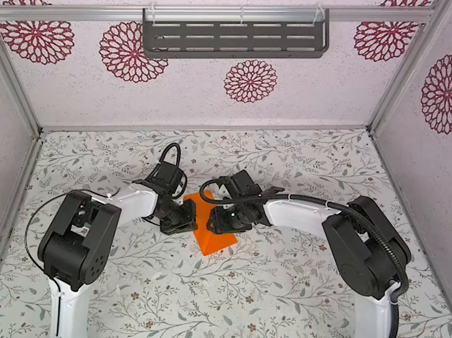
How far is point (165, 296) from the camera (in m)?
0.88
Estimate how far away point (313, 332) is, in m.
0.82
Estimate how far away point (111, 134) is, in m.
1.23
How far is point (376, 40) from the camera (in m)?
1.03
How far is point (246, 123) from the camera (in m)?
1.27
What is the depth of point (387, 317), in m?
0.58
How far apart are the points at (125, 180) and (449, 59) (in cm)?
95.1
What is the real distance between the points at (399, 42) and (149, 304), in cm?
100.6
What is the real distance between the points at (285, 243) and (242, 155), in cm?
32.8
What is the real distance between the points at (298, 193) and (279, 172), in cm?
9.0
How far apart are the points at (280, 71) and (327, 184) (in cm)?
38.0
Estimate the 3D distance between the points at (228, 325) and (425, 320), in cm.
46.5
